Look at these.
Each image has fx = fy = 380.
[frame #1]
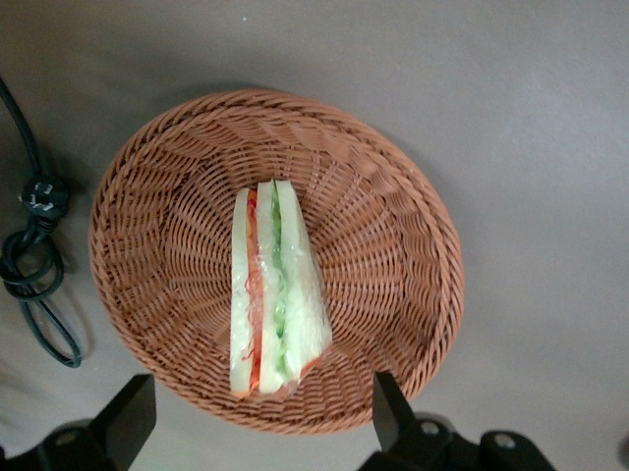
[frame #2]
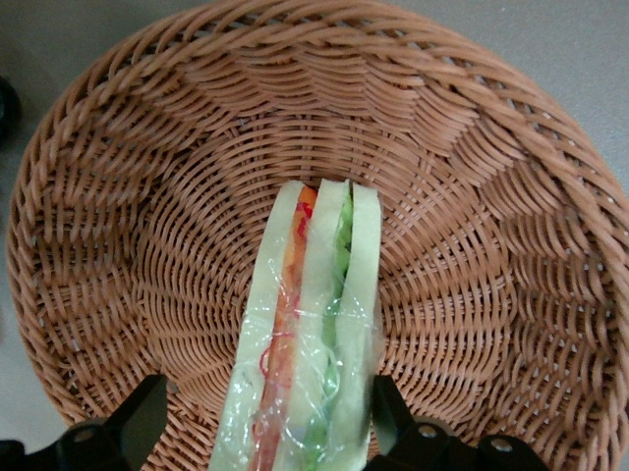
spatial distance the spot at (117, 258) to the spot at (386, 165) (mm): 161
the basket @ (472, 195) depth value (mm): 177
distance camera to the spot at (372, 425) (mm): 140
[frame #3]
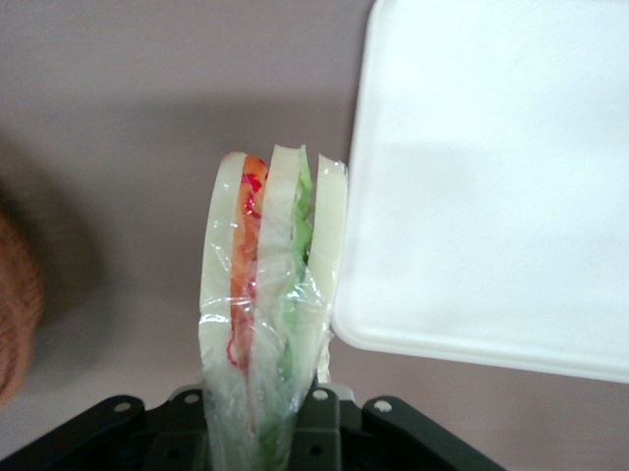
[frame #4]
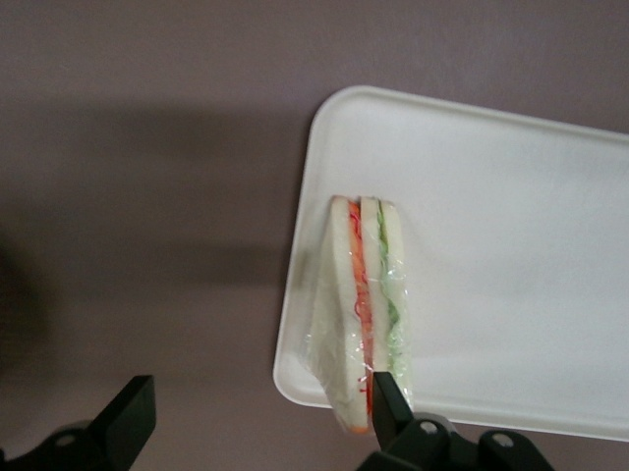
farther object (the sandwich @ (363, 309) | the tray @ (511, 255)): tray
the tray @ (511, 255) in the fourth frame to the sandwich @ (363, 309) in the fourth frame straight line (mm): 144
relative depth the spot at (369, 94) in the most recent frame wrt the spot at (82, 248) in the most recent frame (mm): -40
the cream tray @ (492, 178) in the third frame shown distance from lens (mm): 259
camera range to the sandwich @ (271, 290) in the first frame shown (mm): 252
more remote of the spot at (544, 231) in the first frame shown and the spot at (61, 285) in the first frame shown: spot at (61, 285) in the first frame shown
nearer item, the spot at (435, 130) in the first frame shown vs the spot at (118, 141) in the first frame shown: spot at (435, 130) in the first frame shown
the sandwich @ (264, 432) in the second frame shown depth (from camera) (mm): 128
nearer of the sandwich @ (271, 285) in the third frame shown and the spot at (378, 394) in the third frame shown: sandwich @ (271, 285) in the third frame shown
